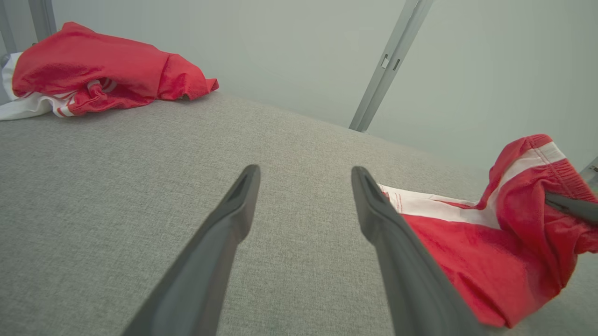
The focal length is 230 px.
The depth of pixel (x=474, y=84) minus the depth of the garment seen at (x=466, y=251) comes out to 49.9 cm.
As for pixel (x=551, y=272) and pixel (x=338, y=76), the farther away is pixel (x=338, y=76).
Seen from the camera, pixel (x=232, y=133) lies at a depth of 32.1 cm.
